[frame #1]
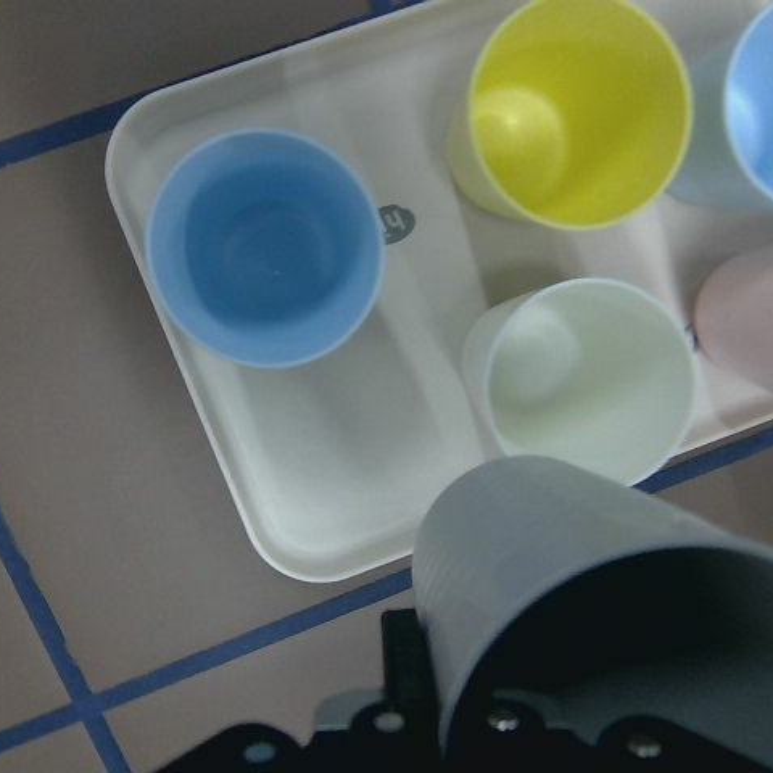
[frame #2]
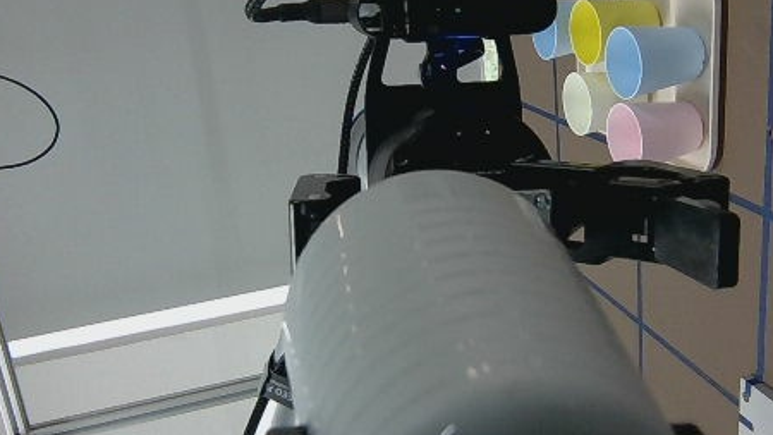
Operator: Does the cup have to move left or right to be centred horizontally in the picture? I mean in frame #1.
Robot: Right.
